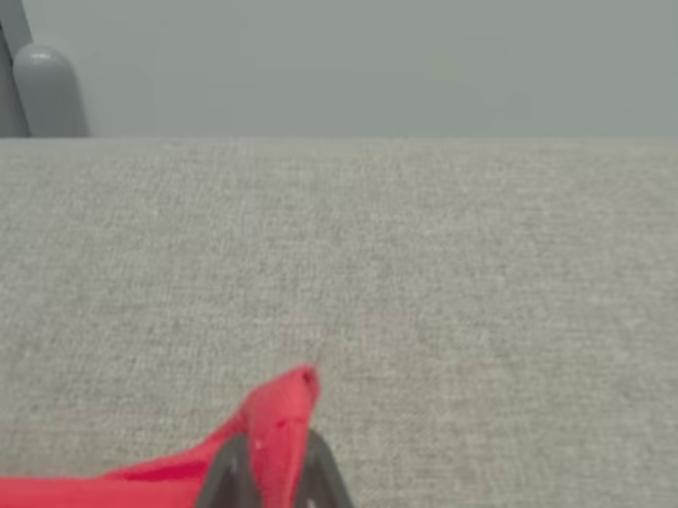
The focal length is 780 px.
Let me know whether point <583, 232> is farther from the camera than 0.5 m. -> No.
Tell me: point <46, 83> or point <363, 165>, which is nearer the camera? -> Point <363, 165>.
please estimate depth for point <466, 463> -> 0.139 m.
What is the distance between the camera and point <430, 88>? -> 0.557 m.
